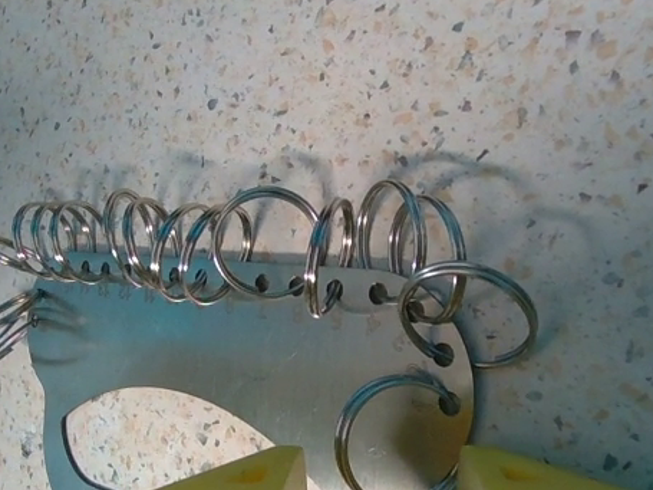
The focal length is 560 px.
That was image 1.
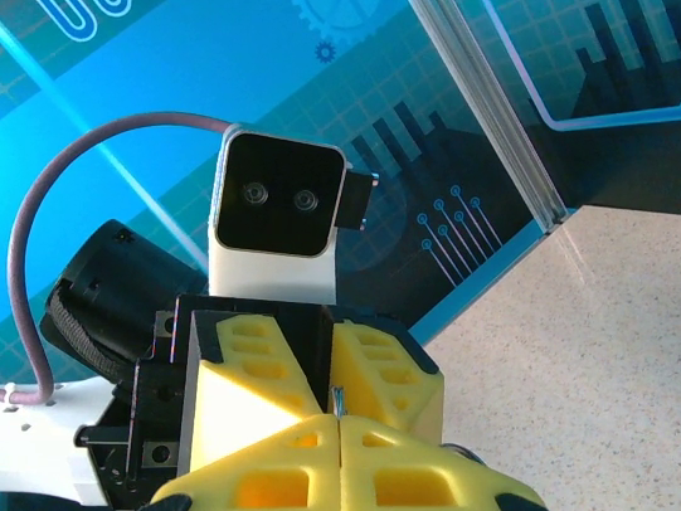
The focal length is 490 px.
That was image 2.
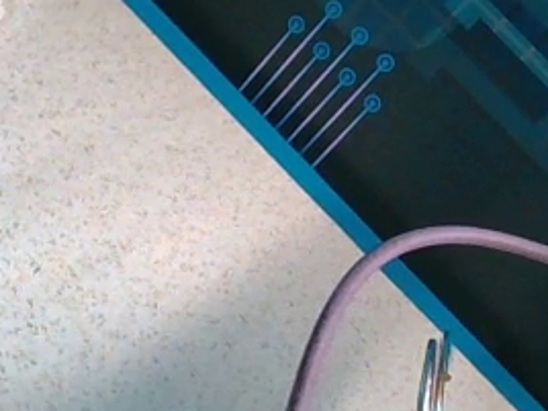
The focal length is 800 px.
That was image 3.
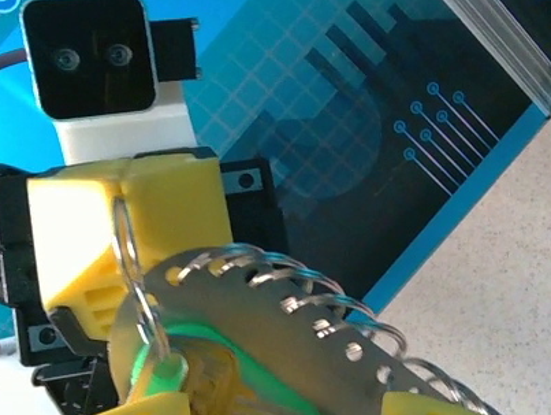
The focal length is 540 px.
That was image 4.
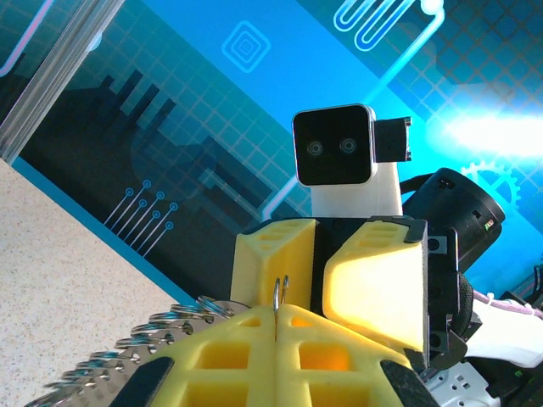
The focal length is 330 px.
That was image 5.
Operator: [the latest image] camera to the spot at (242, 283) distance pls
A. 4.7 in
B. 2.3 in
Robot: A.
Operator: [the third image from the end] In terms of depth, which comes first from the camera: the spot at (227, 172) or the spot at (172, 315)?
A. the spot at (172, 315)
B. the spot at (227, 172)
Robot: A.
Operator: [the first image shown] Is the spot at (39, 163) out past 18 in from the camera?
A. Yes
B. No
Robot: B.
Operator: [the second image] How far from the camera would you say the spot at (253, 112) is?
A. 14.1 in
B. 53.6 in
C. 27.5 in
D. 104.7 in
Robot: C.
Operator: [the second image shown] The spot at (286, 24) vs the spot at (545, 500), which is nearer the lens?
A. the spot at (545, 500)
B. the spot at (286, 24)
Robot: A.
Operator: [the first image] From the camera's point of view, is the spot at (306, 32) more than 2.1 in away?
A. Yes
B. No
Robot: A.
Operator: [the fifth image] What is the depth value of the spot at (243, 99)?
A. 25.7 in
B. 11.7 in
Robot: A.
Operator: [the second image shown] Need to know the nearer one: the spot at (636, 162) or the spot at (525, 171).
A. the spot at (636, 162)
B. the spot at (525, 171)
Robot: A.
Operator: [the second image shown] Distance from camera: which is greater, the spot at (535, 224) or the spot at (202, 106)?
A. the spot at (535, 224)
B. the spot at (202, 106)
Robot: A.
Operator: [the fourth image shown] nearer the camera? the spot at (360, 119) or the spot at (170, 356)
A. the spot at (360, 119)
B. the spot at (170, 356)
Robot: B.
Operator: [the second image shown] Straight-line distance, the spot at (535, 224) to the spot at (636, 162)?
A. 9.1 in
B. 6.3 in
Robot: A.
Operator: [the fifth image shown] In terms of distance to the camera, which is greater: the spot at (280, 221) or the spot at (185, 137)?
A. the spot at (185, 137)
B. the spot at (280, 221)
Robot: A.
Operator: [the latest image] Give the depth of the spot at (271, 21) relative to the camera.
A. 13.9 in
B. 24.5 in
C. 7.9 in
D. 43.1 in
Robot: B.
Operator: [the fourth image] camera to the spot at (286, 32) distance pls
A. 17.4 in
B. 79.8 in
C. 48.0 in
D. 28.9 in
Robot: D.
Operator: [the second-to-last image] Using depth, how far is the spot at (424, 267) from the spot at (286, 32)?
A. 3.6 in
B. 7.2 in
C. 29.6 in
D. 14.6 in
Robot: D.
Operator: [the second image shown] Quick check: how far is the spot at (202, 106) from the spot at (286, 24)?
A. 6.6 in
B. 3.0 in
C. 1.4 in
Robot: A.
